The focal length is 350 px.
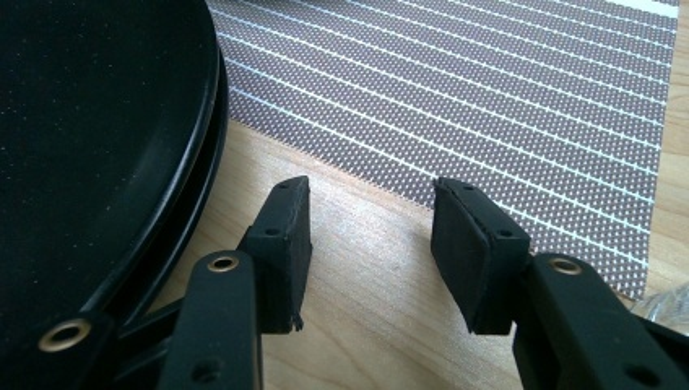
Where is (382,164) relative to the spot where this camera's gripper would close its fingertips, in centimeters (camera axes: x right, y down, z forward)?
(0.5, -1.7, 1.3)

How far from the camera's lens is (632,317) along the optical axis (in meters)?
0.05

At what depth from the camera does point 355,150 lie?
12.8cm

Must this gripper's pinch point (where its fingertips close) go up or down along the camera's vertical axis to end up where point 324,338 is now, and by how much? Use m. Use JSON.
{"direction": "down", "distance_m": 0.033}

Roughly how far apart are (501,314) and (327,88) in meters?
0.11

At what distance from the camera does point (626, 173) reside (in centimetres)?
12.3

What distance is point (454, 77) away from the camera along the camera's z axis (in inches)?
5.77

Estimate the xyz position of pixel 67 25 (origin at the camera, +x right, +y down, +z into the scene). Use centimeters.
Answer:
(-10.3, -6.3, 13.1)

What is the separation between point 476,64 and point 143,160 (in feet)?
0.44

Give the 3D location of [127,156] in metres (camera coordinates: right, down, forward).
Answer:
(-0.064, -0.011, 0.103)

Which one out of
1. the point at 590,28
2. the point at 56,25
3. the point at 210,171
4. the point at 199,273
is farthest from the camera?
the point at 590,28

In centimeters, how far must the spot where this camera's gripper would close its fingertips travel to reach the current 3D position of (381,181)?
1.5

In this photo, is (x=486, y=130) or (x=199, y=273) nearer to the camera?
(x=199, y=273)

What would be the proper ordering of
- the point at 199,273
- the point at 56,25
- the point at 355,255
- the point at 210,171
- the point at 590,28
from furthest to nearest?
the point at 590,28 → the point at 56,25 → the point at 355,255 → the point at 210,171 → the point at 199,273

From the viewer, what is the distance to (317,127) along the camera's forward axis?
0.437 ft

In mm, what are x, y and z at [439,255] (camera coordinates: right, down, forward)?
(28, 18, 102)

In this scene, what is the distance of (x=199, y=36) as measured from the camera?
0.11 metres

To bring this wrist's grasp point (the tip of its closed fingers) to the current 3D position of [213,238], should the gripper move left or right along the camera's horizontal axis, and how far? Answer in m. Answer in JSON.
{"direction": "left", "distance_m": 0.050}

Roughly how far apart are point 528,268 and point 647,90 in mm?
130

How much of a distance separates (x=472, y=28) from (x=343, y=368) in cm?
15.3

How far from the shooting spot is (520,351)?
0.221 feet

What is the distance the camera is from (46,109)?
11.4cm

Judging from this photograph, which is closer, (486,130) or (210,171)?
(210,171)

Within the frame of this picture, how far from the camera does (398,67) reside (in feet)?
0.49

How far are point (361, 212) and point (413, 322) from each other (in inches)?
1.47

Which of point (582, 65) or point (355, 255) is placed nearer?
point (355, 255)

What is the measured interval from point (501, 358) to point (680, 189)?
90mm
